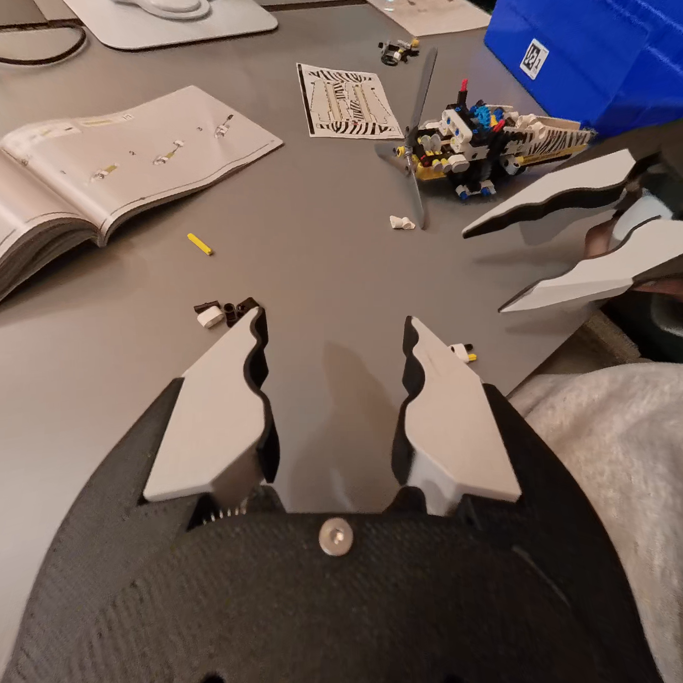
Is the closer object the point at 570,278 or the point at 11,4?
the point at 570,278

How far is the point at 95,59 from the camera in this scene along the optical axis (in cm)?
30.3

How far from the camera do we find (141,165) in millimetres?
235

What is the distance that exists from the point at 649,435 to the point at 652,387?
42mm

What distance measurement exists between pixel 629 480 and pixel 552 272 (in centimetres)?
18.6

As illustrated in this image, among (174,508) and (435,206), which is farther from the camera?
(435,206)

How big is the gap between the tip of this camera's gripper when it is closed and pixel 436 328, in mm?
99

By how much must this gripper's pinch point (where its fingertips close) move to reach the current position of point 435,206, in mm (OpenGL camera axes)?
(92, 118, -128)

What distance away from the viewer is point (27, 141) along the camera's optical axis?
220mm

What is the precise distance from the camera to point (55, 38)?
1.010 feet

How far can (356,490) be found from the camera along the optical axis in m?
0.163

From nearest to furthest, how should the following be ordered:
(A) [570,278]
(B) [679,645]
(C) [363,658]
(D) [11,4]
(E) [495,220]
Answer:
(C) [363,658] < (B) [679,645] < (A) [570,278] < (E) [495,220] < (D) [11,4]

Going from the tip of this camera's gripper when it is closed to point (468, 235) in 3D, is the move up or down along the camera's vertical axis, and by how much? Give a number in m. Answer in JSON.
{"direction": "up", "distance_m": 0.065}

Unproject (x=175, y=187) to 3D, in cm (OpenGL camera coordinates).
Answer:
(-13.5, 12.5, -23.2)

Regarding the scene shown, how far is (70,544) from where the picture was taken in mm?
52

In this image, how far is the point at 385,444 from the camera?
0.176m

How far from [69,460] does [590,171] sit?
34.8 centimetres

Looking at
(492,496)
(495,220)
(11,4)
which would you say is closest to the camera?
(492,496)

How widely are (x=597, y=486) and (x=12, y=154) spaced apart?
44.8 cm

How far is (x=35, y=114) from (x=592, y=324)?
21.38 inches

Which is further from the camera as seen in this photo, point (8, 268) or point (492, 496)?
point (8, 268)

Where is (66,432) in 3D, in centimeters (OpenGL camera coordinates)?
(-14.8, -4.9, -15.4)

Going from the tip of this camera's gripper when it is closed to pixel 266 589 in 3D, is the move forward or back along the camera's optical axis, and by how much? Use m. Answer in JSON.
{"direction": "back", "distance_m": 0.109}

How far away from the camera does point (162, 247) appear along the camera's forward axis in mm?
214

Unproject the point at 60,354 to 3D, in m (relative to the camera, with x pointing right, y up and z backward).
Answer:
(-0.168, -0.008, -0.171)

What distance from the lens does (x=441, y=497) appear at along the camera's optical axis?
0.067 metres

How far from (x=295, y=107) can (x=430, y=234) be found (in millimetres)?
217
